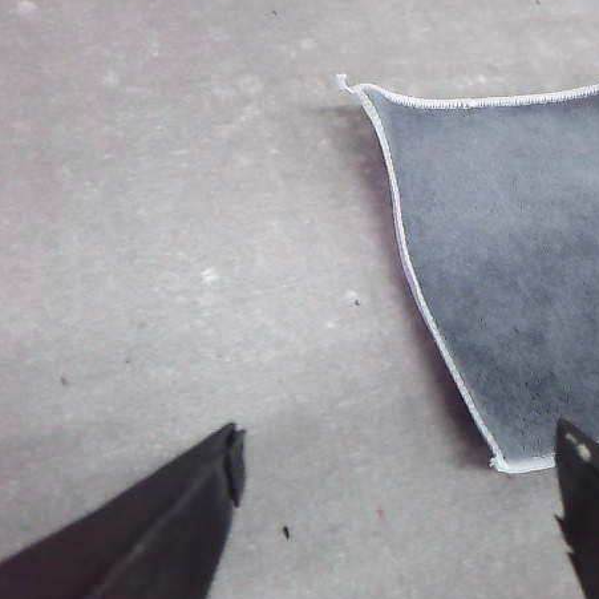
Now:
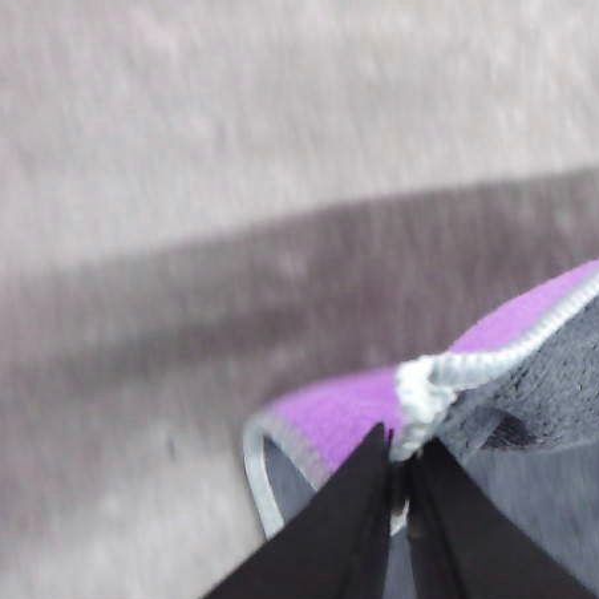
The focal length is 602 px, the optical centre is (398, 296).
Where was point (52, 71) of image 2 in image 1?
[292, 140]
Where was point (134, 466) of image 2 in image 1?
[339, 307]
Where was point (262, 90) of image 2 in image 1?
[392, 142]
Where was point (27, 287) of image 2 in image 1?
[287, 228]
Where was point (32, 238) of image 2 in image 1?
[288, 208]
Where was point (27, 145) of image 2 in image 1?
[283, 171]
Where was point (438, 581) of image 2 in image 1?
on the gripper
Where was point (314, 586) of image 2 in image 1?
on the gripper
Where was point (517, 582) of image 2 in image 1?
on the gripper
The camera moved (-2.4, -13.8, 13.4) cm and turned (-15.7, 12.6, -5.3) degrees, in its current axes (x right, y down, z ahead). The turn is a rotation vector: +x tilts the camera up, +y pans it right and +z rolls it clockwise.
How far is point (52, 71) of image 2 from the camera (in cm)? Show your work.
Match in image 1: (292, 140)
Lens distortion: small
Corrected for the turn = (292, 140) rotated by (15.7, -12.6, 5.3) degrees = (150, -93)
Shift in y = -93 - 71 = -164 px
Pixels from centre = -93 - 296 = -389 px
Depth = (focal length * move down - pixels from centre * move ahead) / shift = (602 * (-13.8) - (-389) * 13.4) / (-164) = (-8307.6 - (-5212.6)) / (-164) = -3095 / (-164) = 18.9 cm
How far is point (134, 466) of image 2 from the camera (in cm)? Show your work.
Match in image 1: (339, 307)
Lens distortion: small
Corrected for the turn = (339, 307) rotated by (15.7, -12.6, 5.3) degrees = (202, 122)
Shift in y = 122 - 466 = -344 px
Pixels from centre = 122 - 296 = -174 px
Depth = (focal length * move down - pixels from centre * move ahead) / shift = (602 * (-13.8) - (-174) * 13.4) / (-344) = (-8307.6 - (-2331.6)) / (-344) = -5976 / (-344) = 17.4 cm
